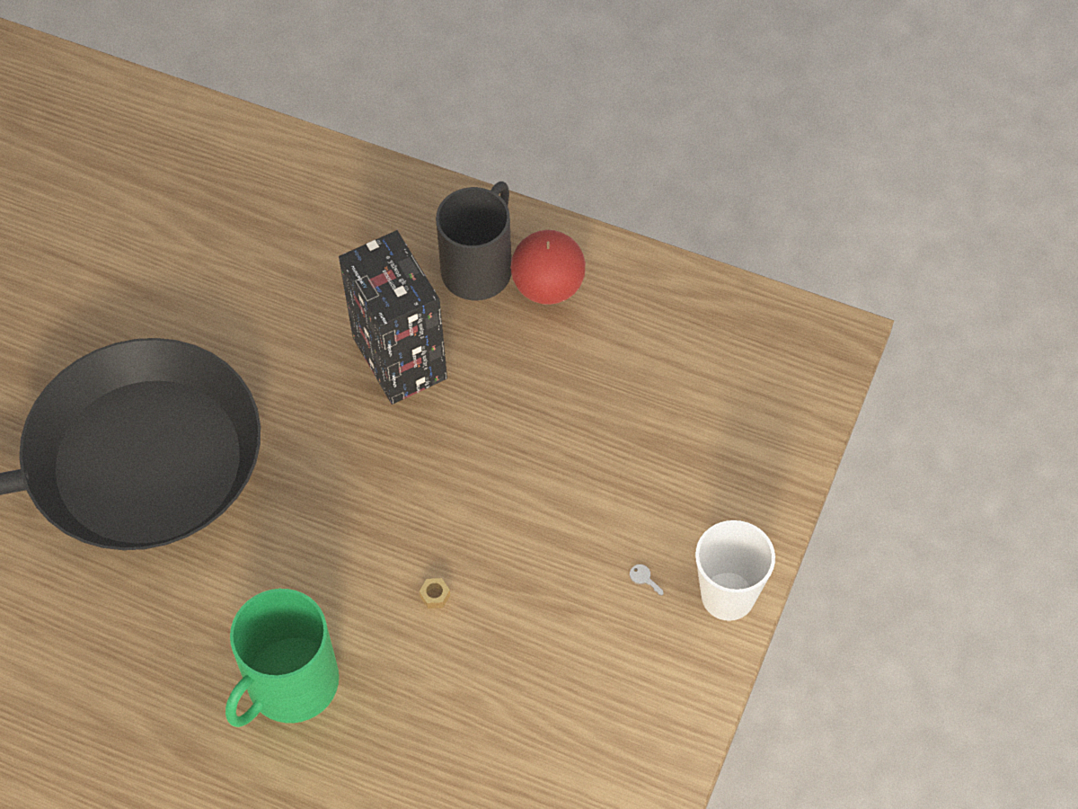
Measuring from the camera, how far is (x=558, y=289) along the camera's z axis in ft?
6.76

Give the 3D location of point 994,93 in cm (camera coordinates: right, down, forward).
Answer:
(74.2, -50.5, 323.8)

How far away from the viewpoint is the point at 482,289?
209.5 cm

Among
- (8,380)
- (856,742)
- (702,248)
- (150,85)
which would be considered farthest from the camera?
(702,248)

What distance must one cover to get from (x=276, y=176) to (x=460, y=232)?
0.23 meters

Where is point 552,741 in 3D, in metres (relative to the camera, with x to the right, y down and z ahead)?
(0.013, 0.316, 1.872)

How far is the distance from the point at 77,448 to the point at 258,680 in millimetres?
373

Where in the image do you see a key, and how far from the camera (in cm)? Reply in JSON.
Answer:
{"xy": [643, 577], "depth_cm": 194.9}

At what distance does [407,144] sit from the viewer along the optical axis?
10.495ft

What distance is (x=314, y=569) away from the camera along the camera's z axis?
6.432 ft

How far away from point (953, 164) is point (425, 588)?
1.56m

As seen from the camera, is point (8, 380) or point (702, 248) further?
point (702, 248)

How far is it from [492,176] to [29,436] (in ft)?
4.31

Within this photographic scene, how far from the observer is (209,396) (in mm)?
2052

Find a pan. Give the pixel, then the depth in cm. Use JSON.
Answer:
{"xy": [138, 444], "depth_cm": 202.6}

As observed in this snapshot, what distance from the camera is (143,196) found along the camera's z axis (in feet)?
7.16

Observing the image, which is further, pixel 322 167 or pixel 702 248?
pixel 702 248

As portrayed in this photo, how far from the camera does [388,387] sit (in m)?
2.02

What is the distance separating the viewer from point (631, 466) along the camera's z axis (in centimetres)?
201.3
